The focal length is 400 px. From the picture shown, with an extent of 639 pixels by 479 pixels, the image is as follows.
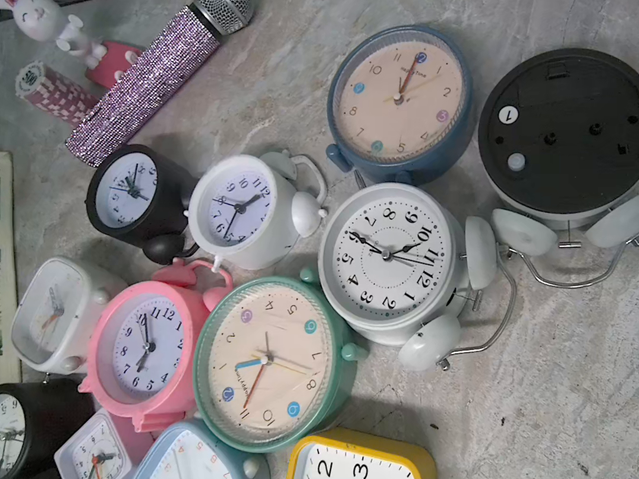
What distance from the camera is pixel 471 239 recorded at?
10.41 inches

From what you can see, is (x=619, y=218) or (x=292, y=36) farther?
(x=292, y=36)

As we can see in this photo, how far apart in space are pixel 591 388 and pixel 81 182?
1.810 ft

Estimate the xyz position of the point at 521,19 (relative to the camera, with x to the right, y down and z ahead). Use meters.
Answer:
(0.186, -0.189, 0.354)

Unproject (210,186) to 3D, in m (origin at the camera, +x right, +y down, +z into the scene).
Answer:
(-0.091, -0.043, 0.399)

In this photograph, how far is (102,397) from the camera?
37.3 centimetres

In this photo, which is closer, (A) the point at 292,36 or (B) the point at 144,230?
(B) the point at 144,230

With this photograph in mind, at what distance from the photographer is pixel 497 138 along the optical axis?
0.283 m

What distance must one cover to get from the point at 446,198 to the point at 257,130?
0.694 ft

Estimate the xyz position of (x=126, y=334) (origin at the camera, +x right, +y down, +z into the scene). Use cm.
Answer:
(-16.4, 8.1, 40.1)

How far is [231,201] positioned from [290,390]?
16.5 centimetres

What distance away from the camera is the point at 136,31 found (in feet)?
1.876

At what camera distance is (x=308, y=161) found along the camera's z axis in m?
0.402

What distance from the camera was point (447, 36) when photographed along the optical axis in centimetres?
34.6

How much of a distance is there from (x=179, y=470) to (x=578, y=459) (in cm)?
30.0

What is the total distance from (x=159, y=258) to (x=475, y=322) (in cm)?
30.5

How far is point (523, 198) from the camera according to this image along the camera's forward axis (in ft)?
0.847

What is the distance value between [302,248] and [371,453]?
183mm

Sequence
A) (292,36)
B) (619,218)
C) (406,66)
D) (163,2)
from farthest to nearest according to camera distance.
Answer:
(163,2) → (292,36) → (406,66) → (619,218)

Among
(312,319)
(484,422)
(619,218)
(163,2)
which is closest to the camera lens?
(619,218)

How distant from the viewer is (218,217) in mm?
390

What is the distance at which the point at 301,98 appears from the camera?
0.434 m

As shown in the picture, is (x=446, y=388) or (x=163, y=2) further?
(x=163, y=2)
